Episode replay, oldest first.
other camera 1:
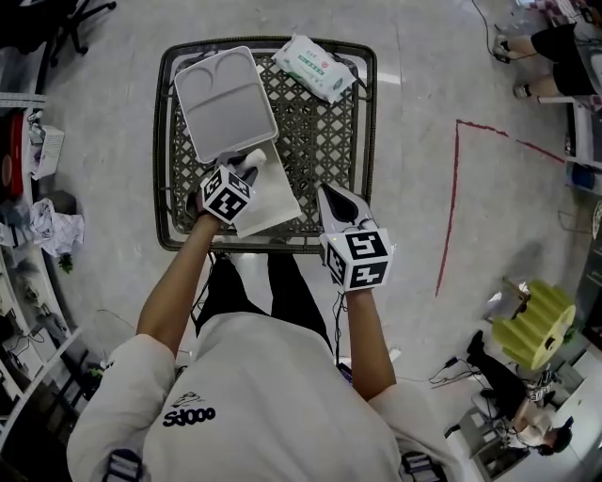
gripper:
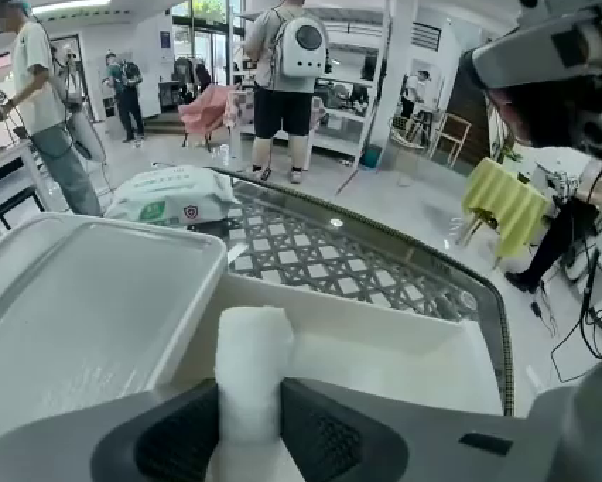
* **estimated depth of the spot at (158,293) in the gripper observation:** 10.0 cm
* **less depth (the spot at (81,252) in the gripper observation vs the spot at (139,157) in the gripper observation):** the spot at (81,252) in the gripper observation
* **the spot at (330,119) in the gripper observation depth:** 343.4 cm
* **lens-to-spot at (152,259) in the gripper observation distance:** 11.7 cm
